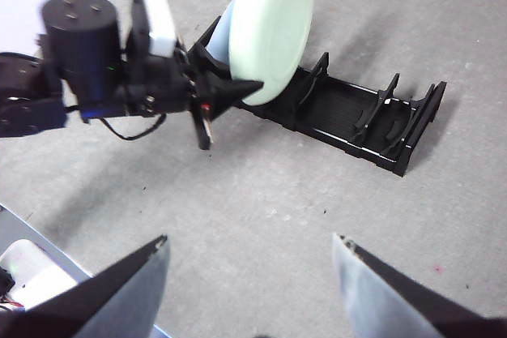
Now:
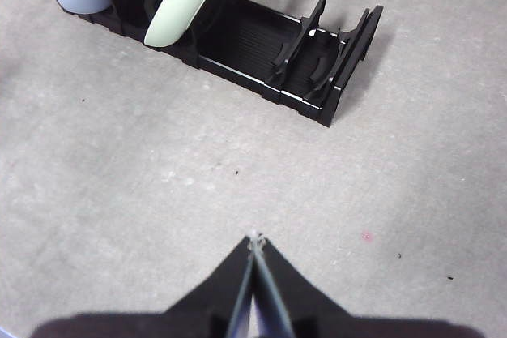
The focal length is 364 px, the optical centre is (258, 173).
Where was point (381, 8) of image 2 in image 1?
[444, 83]
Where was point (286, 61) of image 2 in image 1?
[365, 125]
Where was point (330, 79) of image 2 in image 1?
[402, 139]
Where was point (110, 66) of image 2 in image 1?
[229, 130]
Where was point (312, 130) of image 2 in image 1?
[388, 179]
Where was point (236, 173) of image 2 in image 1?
[324, 212]
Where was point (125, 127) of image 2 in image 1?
[240, 175]
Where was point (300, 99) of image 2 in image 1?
[378, 154]
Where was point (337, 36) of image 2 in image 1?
[408, 103]
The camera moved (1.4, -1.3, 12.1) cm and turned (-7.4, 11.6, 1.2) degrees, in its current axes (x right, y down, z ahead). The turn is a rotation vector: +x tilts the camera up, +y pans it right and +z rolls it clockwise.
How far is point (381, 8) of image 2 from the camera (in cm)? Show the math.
Match in image 1: (444, 83)
Lens distortion: small
With the camera's turn undone = (444, 83) rotated by (7.4, -11.6, -1.2) degrees = (362, 37)
Shift in y = 37 − 8 = 29 px
Pixels from centre = 37 − 173 = -136 px
Depth = (focal length × move down − pixels from centre × move ahead) ÷ shift = (364 × (-1.3) − (-136) × 12.1) ÷ 29 = (-473.2 − (-1645.6)) ÷ 29 = 1172.4 ÷ 29 = 40.4 cm
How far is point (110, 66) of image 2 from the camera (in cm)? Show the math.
Match in image 1: (229, 130)
Lens distortion: small
With the camera's turn undone = (229, 130) rotated by (7.4, -11.6, -1.2) degrees = (149, 80)
Shift in x = 149 − 110 = 39 px
Pixels from centre = 149 − 258 = -109 px
Depth = (focal length × move right − pixels from centre × move ahead) ÷ shift = (364 × 1.4 − (-109) × 12.1) ÷ 39 = (509.6 − (-1318.9)) ÷ 39 = 1828.5 ÷ 39 = 46.9 cm
